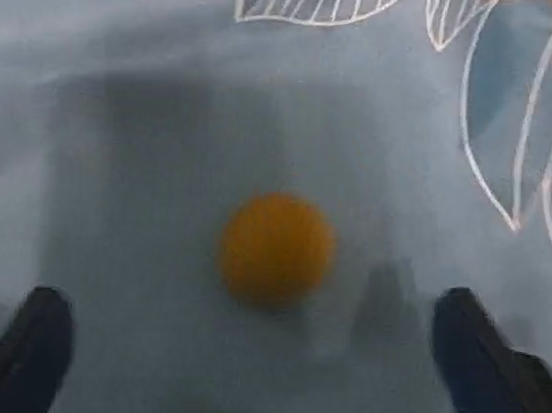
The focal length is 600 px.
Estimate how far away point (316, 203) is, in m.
0.157
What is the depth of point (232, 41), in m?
0.166
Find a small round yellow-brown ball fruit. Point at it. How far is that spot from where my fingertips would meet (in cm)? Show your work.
Where the fingertips would meet: pixel (260, 298), depth ~ 13.1 cm
Small round yellow-brown ball fruit: pixel (278, 242), depth ~ 13.2 cm
Forward = object depth - fingertip depth = 13.2 - 13.1 = 0.1 cm
Right of the fingertips ~ 0.4 cm
Down from the fingertips ~ -1.2 cm
Total distance = sqrt(forward**2 + right**2 + down**2) = sqrt(0.1**2 + 0.4**2 + (-1.2)**2) = 1.3 cm
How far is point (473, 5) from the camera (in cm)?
17.6
